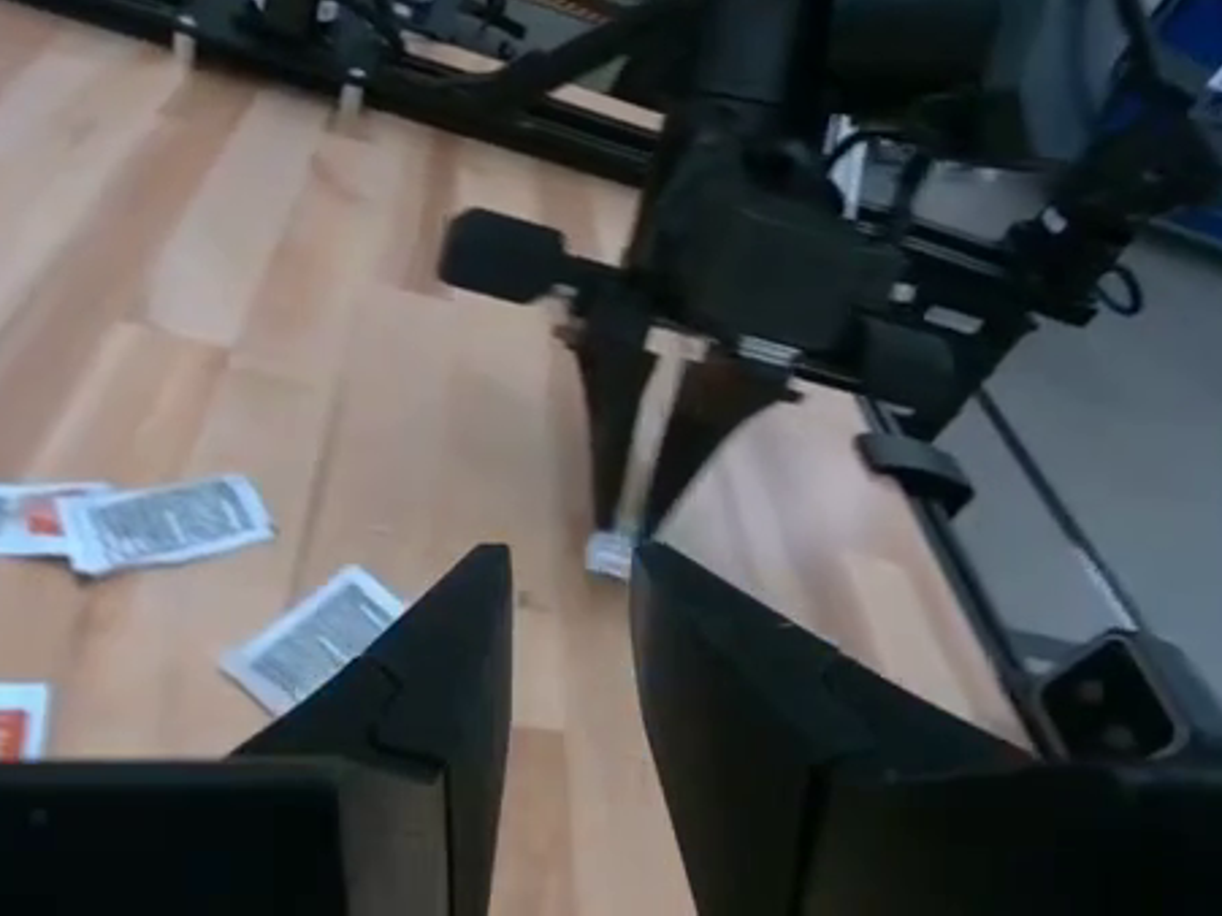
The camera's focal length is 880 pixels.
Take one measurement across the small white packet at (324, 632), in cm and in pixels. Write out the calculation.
True size ≈ 5.5 cm
Edges: (246, 690), (386, 588)
Size in the image = √((386 - 246)² + (690 - 588)²) = 173 px
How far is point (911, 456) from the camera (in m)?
0.44
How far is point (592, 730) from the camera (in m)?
0.27
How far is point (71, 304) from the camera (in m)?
0.34
